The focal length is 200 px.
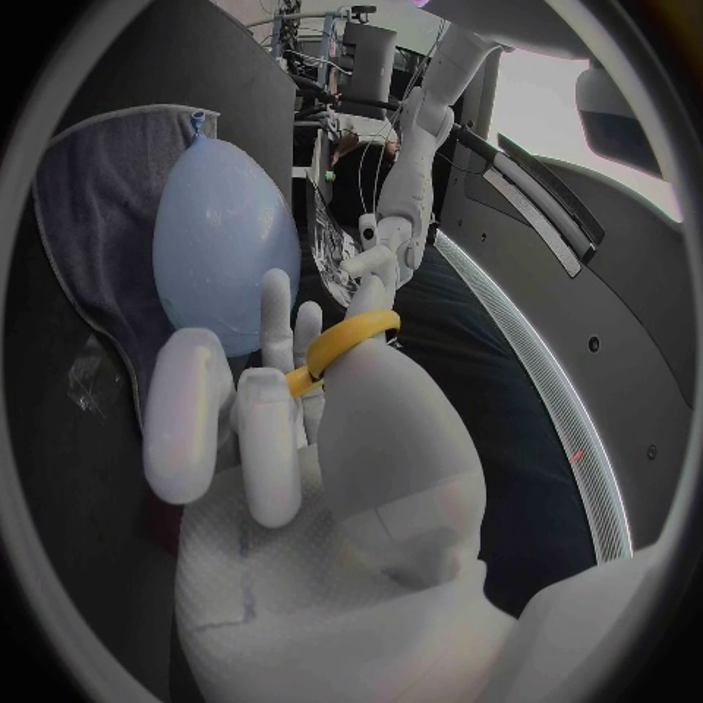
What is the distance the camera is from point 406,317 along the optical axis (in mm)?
1290

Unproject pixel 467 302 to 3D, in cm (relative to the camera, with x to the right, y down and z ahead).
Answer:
(113.7, -35.7, 163.5)

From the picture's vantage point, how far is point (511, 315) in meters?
1.315

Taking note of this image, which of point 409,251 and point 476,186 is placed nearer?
point 409,251

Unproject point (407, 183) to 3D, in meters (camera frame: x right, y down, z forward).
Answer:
(0.120, -0.264, 0.328)

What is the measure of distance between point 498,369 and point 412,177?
125.7 cm

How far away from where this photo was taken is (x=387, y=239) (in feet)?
1.073

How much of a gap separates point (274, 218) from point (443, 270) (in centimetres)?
226.3

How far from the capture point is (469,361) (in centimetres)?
111.3

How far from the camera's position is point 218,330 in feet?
0.531

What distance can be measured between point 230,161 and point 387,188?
31.7cm

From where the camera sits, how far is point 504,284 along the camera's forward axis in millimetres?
1406

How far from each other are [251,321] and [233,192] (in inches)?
3.85

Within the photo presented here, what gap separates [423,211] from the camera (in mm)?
332

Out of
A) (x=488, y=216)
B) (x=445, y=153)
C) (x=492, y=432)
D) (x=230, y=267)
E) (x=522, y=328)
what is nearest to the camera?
(x=230, y=267)

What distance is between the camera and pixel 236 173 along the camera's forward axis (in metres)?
0.134

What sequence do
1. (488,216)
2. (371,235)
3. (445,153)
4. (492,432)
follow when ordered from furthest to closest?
1. (445,153)
2. (488,216)
3. (492,432)
4. (371,235)

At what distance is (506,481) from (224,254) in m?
1.110

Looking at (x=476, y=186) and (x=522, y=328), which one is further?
(x=476, y=186)

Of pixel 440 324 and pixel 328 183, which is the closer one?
pixel 440 324

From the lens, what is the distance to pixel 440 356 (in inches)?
43.02

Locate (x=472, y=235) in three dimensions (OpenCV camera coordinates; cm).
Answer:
(141.9, -104.3, 183.0)

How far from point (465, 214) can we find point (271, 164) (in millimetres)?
2426
